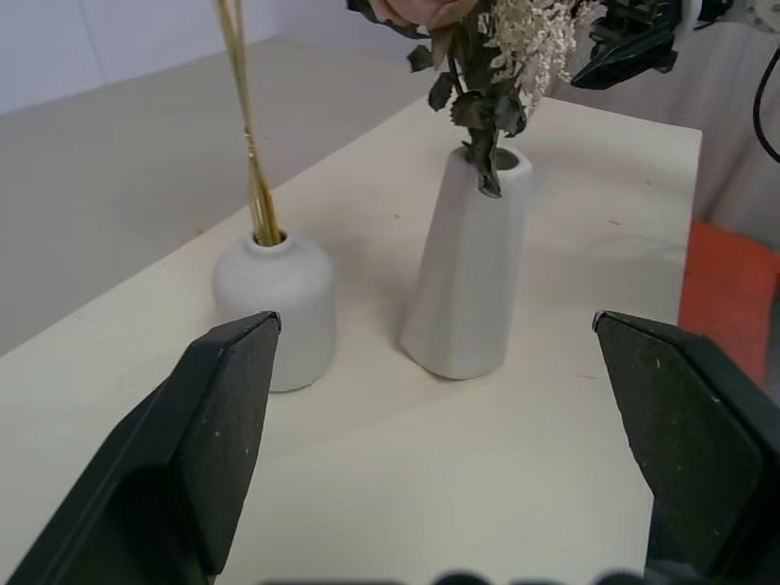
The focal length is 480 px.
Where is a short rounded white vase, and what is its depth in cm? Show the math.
Position in the image: (458, 317)
Endpoints: (423, 254), (516, 269)
Span in the image = √((516 − 423)² + (269 − 254)²) = 94 px
Physical span ≈ 5.3 cm
Distance from the camera = focal length × physical span / span in the image = 480 × 5.3 / 94 = 27.1 cm
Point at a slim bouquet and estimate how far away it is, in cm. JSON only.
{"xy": [502, 48], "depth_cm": 17.8}
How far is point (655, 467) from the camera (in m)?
0.08
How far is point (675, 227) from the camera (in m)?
0.48
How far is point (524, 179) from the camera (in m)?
0.24
